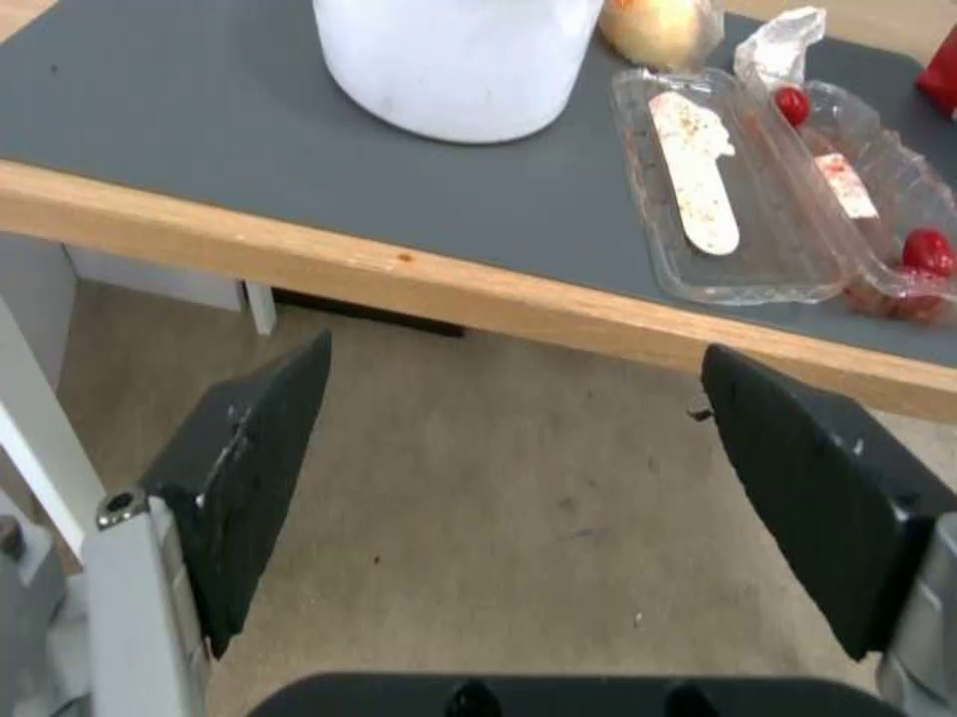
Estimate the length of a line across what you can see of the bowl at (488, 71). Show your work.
True size ~ 17.3 cm
Edges: (329, 71), (578, 71)
Size in pixels = 578 - 329 = 249 px
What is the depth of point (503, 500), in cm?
93.9
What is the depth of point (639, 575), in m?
0.90
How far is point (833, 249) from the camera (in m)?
0.31
